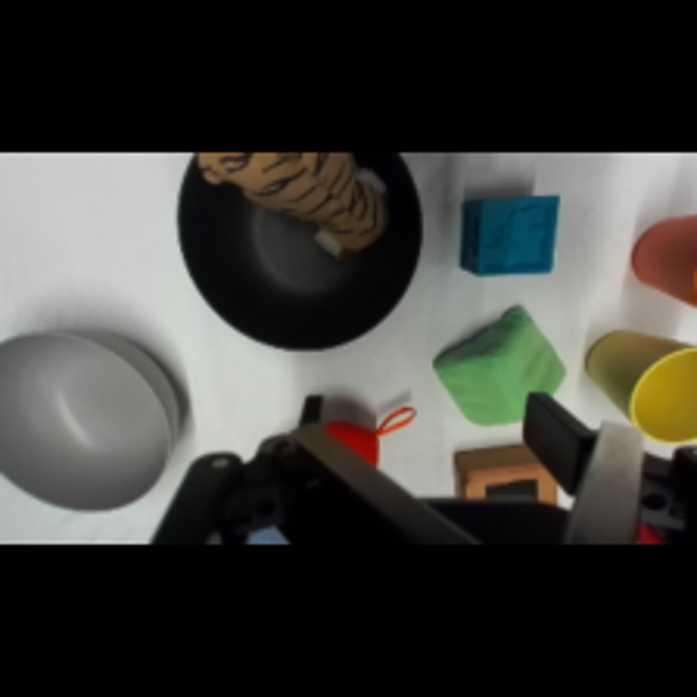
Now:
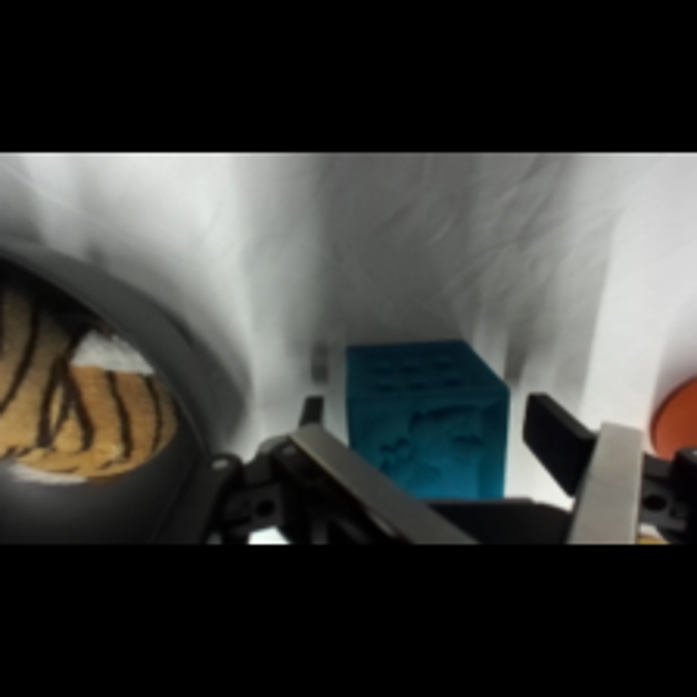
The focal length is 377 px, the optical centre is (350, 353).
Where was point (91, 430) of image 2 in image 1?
[365, 209]
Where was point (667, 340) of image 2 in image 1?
[637, 201]
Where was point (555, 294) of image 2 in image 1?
[576, 172]
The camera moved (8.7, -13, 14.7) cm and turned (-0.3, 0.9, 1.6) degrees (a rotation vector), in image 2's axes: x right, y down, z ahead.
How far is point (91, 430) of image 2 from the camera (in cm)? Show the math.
Same point in image 1: (365, 209)
Lens distortion: small
Corrected for the turn = (365, 209) rotated by (0.3, -0.9, -1.6) degrees = (355, 207)
Parallax in x = 355 - 91 = 264 px
Pixels from centre = 355 - 350 = 5 px
Depth = (focal length * move right - pixels from centre * move ahead) / parallax = (377 * 8.7 - 5 * 14.7) / 264 = (3279.9 - 73.5) / 264 = 3206.4 / 264 = 12.1 cm
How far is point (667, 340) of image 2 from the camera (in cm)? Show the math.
Same point in image 1: (637, 201)
Lens distortion: small
Corrected for the turn = (637, 201) rotated by (0.3, -0.9, -1.6) degrees = (624, 193)
Parallax in y = 193 - 340 = -147 px
Pixels from centre = 193 - 353 = -160 px
Depth = (focal length * move down - pixels from centre * move ahead) / parallax = (377 * (-13) - (-160) * 14.7) / (-147) = (-4901 - (-2352)) / (-147) = -2549 / (-147) = 17.3 cm
